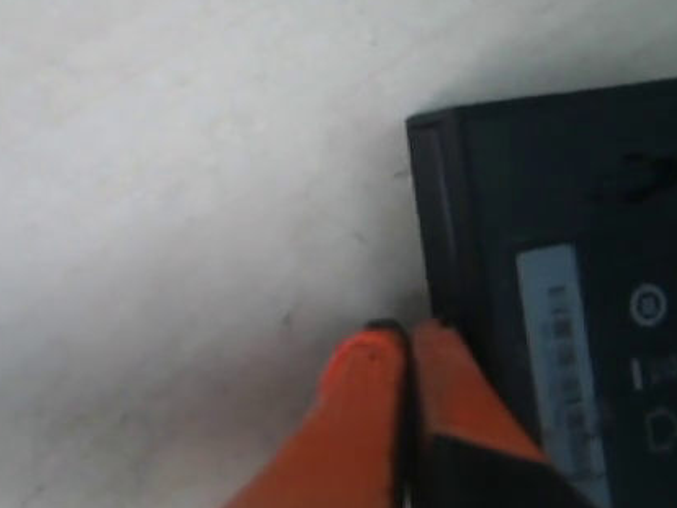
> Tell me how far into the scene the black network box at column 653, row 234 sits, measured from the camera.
Roughly 4.3 in from the viewpoint.
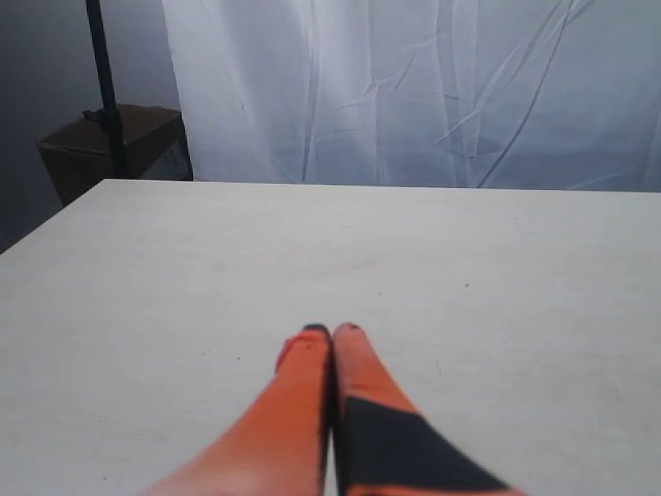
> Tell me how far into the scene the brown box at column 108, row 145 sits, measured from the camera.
Roughly 34.1 in from the viewpoint.
